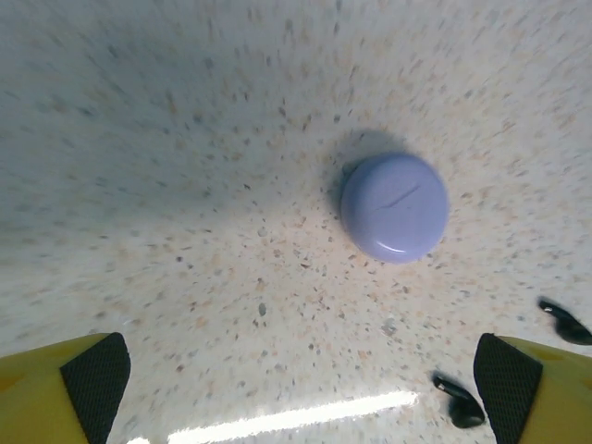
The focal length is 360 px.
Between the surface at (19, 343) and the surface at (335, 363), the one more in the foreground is the surface at (19, 343).
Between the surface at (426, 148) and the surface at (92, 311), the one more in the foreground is the surface at (92, 311).
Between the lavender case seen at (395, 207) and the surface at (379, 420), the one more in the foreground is the lavender case seen at (395, 207).
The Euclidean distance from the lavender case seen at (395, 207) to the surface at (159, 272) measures 10.1 centimetres.
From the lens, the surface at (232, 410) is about 15.6 centimetres away.
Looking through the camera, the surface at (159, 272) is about 14.6 centimetres away.
